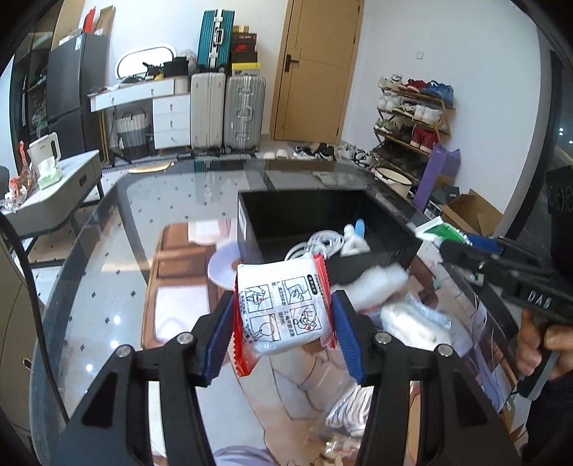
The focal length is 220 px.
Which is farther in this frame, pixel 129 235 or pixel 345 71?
pixel 345 71

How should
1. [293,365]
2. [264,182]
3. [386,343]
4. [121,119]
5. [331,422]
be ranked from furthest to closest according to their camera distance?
[121,119] → [264,182] → [293,365] → [331,422] → [386,343]

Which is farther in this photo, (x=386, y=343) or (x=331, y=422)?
(x=331, y=422)

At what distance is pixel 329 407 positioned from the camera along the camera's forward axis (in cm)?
13.6

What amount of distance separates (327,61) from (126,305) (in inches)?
110.38

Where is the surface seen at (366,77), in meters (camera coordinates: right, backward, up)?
(0.923, -1.907, 1.839)

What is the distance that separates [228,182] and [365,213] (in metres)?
0.286

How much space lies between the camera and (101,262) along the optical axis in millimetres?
217

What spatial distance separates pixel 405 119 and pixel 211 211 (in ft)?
6.074

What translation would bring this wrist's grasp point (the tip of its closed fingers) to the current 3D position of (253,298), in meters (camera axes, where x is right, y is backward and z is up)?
(-0.016, 0.022, 0.004)

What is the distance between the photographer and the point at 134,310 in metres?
0.178

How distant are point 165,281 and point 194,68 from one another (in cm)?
201.9

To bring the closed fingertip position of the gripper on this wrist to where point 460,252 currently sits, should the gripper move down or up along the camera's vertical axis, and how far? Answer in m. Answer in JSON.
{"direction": "up", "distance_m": 0.024}

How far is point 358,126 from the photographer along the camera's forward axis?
2.261 meters

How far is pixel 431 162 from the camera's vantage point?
1.214 meters

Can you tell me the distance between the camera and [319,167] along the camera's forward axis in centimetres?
59.2

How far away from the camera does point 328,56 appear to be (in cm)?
186.4

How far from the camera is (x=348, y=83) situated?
2.145 m

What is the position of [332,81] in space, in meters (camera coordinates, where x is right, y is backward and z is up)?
(0.552, -2.089, 1.867)

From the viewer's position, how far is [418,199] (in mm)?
1376

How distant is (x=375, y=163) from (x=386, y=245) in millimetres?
1891

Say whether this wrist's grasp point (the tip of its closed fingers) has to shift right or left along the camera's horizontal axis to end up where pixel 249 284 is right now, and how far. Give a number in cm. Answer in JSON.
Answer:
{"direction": "left", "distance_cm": 1.9}

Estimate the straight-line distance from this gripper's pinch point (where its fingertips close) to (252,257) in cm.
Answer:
6.4

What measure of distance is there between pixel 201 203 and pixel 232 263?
16.4 cm

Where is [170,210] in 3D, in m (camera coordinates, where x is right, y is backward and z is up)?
(-0.190, -0.327, 0.045)

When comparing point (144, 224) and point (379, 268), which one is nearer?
point (379, 268)

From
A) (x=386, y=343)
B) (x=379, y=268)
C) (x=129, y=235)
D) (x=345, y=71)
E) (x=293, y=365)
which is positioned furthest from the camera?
(x=345, y=71)
